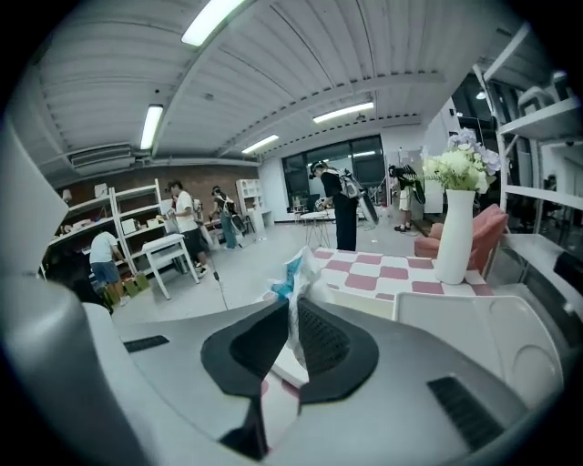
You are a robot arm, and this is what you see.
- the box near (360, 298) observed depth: 224 millimeters
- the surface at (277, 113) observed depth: 2453 millimeters
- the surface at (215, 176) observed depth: 4100 millimeters
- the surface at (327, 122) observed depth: 3188 millimeters
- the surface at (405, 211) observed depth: 2701 millimeters
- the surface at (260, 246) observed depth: 3306 millimeters
